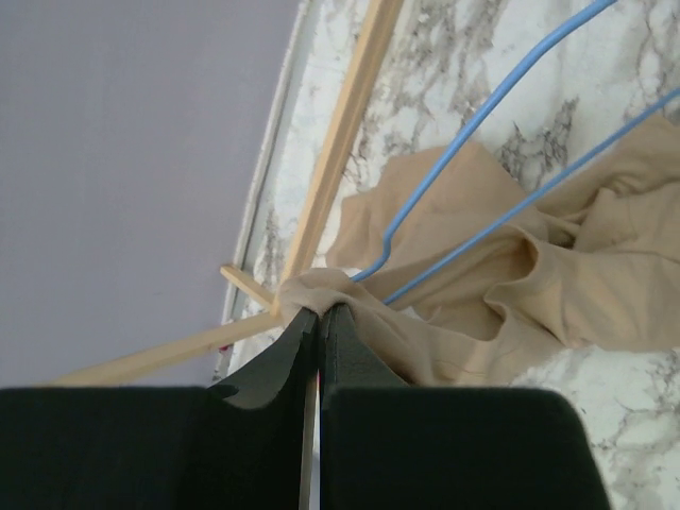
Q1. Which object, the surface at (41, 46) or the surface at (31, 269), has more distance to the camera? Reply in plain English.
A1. My answer is the surface at (31, 269).

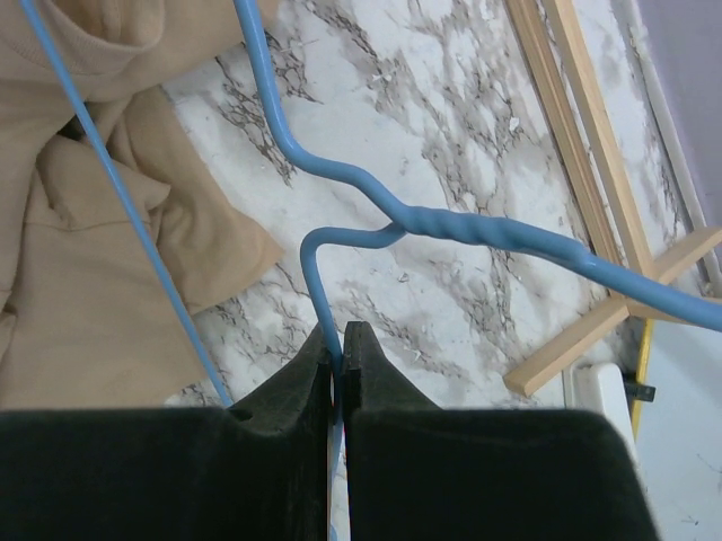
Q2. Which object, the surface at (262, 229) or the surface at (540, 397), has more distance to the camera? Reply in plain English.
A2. My answer is the surface at (540, 397).

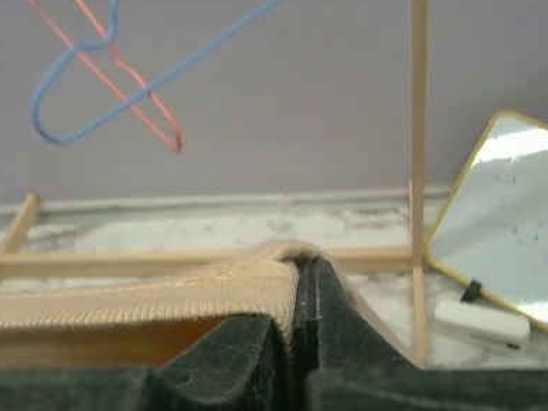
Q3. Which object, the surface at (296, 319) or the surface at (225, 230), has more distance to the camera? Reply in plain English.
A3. My answer is the surface at (225, 230).

